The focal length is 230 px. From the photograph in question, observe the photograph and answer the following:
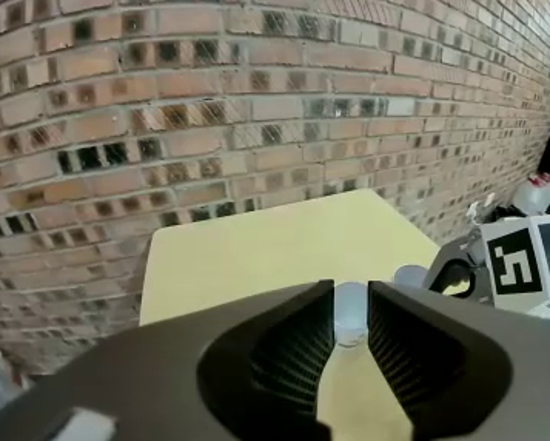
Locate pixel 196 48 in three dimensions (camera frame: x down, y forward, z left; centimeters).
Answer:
(-30.7, 37.1, 16.7)

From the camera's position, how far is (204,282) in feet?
1.490

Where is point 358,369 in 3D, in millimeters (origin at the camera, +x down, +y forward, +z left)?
(218, 301, -104)

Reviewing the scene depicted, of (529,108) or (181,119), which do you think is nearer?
(181,119)

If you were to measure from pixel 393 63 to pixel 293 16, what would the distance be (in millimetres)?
299

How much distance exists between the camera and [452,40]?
434 millimetres

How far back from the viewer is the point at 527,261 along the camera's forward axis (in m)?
0.111

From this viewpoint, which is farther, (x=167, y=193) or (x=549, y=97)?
(x=549, y=97)

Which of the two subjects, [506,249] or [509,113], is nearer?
[506,249]

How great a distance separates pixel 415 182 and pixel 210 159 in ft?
2.333

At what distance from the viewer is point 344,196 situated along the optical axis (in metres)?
0.657

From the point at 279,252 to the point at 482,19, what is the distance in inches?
39.88

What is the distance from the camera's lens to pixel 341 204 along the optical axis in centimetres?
62.7

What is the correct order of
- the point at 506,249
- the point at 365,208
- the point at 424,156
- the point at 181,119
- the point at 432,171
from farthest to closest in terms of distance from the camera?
the point at 432,171
the point at 424,156
the point at 365,208
the point at 181,119
the point at 506,249

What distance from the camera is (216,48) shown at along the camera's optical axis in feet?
1.243

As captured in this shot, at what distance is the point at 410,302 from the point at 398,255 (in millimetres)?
439

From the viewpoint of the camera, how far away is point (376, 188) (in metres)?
0.714

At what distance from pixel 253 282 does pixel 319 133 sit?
37.3cm

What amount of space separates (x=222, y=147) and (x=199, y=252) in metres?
0.229

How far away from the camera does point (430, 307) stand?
0.220 feet

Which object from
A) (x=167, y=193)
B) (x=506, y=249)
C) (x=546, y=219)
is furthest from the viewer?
(x=167, y=193)

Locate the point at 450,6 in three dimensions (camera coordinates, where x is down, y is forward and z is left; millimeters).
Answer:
(-622, 363, -477)

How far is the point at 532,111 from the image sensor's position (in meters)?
0.759
